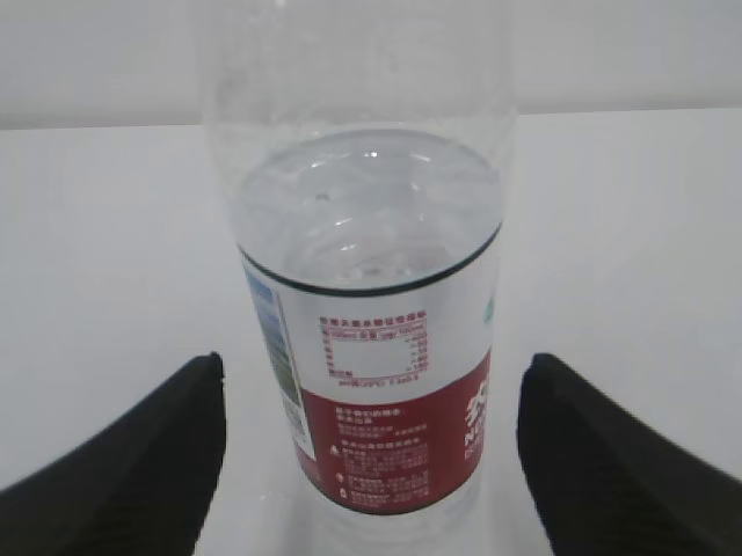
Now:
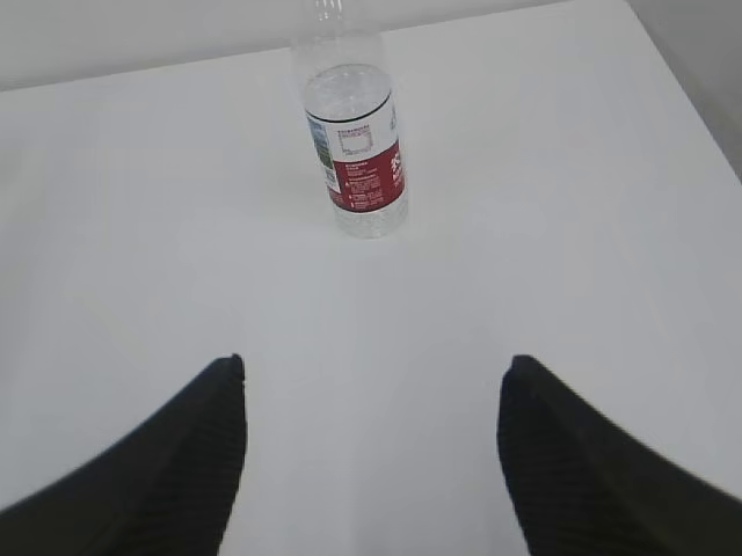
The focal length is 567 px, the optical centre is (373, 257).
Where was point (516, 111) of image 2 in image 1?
[696, 287]
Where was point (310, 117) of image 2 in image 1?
[248, 266]
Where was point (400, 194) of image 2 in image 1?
[471, 472]
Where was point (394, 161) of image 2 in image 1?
[476, 401]
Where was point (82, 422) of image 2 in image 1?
out of view
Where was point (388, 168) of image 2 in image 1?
[459, 421]
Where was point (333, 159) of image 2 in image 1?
[301, 385]
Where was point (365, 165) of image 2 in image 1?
[395, 415]
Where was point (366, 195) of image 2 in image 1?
[386, 482]
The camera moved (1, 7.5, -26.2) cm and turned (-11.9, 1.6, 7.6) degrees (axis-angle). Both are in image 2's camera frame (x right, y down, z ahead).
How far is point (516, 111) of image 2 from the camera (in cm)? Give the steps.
In image 1: (696, 287)
Lens distortion: small
Without the rotation = (696, 287) rotated by (11.9, -1.6, -7.6) degrees = (674, 127)
Shift in x = 674 - 516 = 158 px
Pixels from centre = 674 - 373 = 301 px
Depth = (focal length * move right - pixels from centre * move ahead) / shift = (567 * 1 - 301 * (-26.2)) / 158 = (567 - (-7886.2)) / 158 = 8453.2 / 158 = 53.5 cm
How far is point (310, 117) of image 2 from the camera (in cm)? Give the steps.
In image 1: (248, 266)
Lens distortion: small
Without the rotation = (248, 266) rotated by (11.9, -1.6, -7.6) degrees = (224, 165)
Shift in x = 224 - 310 = -86 px
Pixels from centre = 224 - 373 = -149 px
Depth = (focal length * move right - pixels from centre * move ahead) / shift = (567 * 1 - (-149) * (-26.2)) / (-86) = (567 - 3903.8) / (-86) = -3336.8 / (-86) = 38.8 cm
